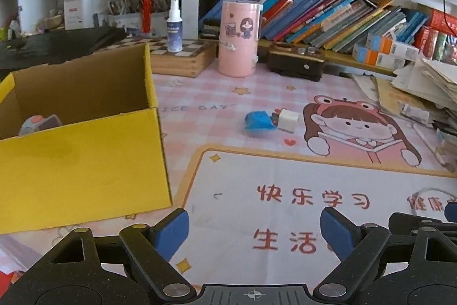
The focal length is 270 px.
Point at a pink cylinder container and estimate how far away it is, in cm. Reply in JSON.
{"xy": [239, 40], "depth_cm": 50.9}
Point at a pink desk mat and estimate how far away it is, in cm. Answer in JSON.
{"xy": [290, 187], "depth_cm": 30.8}
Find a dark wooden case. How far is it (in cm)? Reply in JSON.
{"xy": [295, 61], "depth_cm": 56.8}
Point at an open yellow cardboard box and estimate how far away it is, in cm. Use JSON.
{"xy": [73, 166], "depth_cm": 18.8}
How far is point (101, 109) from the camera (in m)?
0.366
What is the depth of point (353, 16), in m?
0.628
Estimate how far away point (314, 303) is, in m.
0.055
